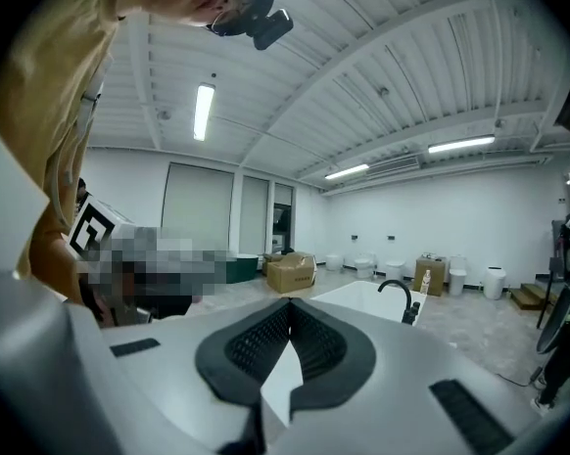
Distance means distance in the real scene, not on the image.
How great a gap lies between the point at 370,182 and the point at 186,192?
4537 mm

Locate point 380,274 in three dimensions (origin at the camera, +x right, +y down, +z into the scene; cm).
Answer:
(257.8, 128.3, 344.9)

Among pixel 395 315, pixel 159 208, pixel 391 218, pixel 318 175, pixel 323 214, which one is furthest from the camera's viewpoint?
pixel 323 214

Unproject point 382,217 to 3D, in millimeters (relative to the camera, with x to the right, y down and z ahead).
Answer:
(2618, -266, 3503)

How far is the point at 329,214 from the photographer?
510.4 cm

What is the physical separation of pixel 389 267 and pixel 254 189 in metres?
3.87

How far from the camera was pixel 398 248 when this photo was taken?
312.2 centimetres

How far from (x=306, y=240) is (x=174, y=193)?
3783 millimetres

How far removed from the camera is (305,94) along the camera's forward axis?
134.8cm

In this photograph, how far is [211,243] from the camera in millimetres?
3327

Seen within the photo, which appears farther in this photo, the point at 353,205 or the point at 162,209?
the point at 353,205

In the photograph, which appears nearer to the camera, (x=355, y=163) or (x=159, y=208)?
(x=159, y=208)

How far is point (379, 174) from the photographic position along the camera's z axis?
10.109 ft

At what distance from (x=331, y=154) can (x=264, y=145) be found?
1.46 meters

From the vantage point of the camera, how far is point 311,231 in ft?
15.54

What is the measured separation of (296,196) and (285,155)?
1487 mm

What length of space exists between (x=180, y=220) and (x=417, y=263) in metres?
5.02

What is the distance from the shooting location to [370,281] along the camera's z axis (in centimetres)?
307.9

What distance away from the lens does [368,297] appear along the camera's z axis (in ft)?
4.42

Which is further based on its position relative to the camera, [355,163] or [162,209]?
[355,163]

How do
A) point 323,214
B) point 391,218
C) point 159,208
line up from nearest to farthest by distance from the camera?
point 159,208, point 391,218, point 323,214

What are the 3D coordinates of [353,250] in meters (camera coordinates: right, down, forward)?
(2.105, 0.732, 4.266)

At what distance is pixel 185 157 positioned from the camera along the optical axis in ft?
9.49
